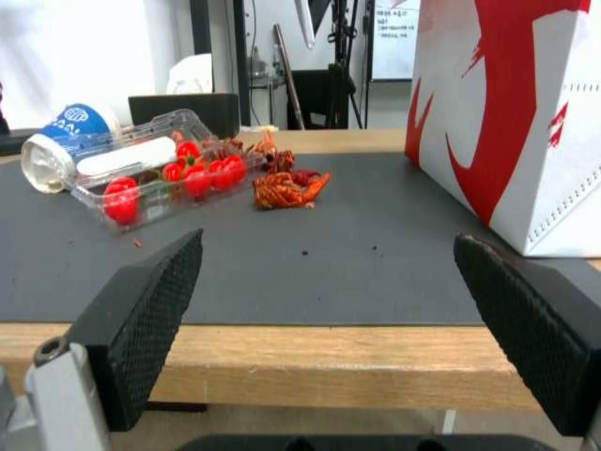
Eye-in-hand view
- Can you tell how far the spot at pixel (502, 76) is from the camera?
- 25.5 centimetres
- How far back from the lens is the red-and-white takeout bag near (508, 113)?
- 25.1 centimetres
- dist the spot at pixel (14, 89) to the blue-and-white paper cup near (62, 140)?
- 60.8 centimetres
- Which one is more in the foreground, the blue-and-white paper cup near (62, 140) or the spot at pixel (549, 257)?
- the spot at pixel (549, 257)
